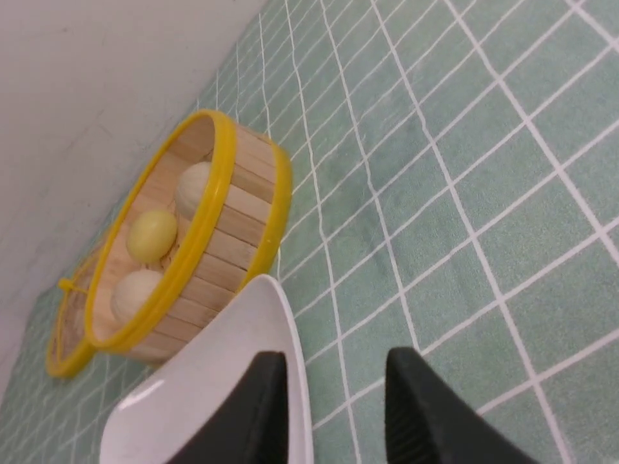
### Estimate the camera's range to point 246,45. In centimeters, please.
Roughly 74.4 centimeters from the viewpoint.

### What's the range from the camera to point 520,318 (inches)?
Estimated at 9.5 inches.

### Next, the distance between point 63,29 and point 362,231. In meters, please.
Approximately 0.588 meters.

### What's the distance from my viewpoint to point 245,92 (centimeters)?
The depth is 66.3 centimeters.

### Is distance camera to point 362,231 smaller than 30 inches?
yep

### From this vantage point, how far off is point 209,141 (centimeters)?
It's roughly 54.6 centimeters from the lens.

